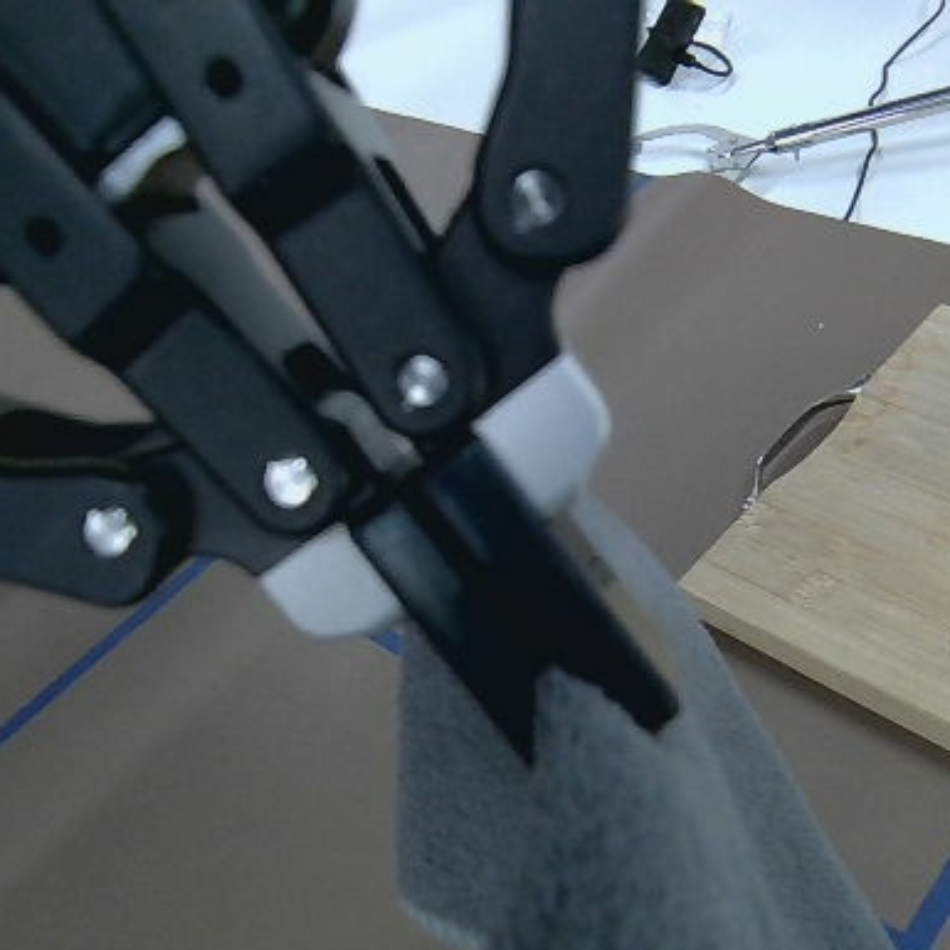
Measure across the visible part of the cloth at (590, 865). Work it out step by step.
True size ≈ 7.0 cm
Edges: (400, 888), (826, 837)
Size in pixels = √((826 - 400)² + (888 - 837)²) = 429 px
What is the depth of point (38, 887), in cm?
50.4
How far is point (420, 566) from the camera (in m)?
0.129
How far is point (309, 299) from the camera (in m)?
0.114
